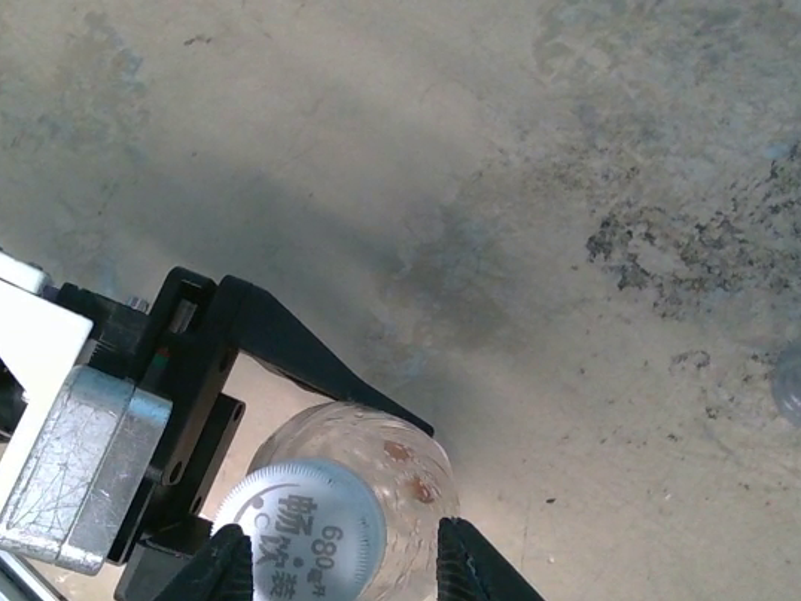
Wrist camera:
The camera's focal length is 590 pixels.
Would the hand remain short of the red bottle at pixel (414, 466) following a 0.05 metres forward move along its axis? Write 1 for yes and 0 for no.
1
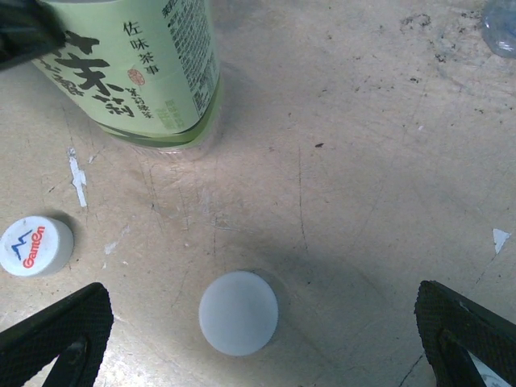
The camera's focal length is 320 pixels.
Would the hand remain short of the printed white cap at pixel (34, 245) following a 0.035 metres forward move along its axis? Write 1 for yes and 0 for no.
1
